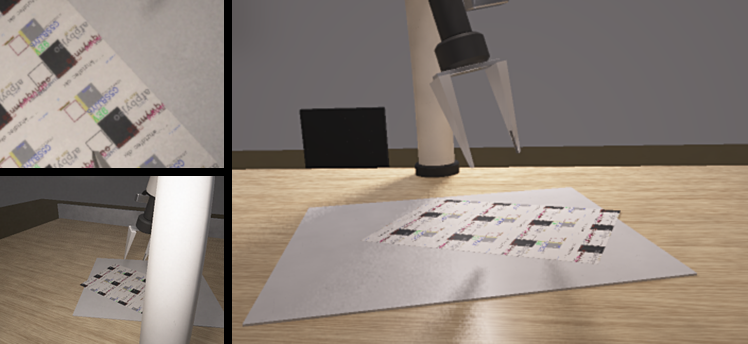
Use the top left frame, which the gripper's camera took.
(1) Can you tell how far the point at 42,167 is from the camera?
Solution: 26.9 cm
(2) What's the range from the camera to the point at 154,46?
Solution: 27.4 cm
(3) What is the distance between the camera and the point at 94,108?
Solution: 27.1 cm
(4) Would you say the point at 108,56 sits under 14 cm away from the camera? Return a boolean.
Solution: false
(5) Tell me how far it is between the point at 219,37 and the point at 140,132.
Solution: 10.7 cm
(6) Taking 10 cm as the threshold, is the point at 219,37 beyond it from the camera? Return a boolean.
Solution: true
